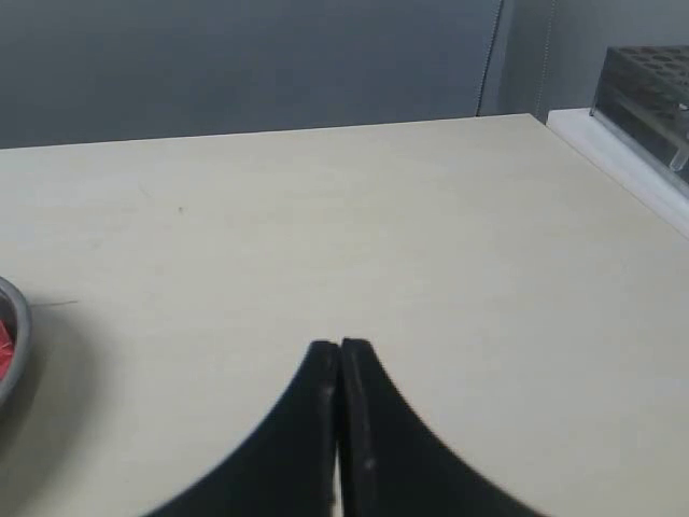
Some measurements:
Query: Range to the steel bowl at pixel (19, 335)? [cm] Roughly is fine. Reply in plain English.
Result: The range from the camera to the steel bowl at pixel (19, 335) is 33 cm.
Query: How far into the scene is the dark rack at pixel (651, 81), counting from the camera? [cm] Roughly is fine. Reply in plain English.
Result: From the viewpoint of this photo, the dark rack at pixel (651, 81) is 58 cm away.
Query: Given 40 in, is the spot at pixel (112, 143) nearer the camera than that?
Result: Yes.
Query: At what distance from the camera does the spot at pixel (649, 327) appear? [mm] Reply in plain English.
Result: The camera sees the spot at pixel (649, 327) at a depth of 383 mm.
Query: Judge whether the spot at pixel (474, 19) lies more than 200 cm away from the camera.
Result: No.
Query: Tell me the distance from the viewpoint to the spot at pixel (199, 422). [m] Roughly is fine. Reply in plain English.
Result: The camera sees the spot at pixel (199, 422) at a depth of 0.32 m.
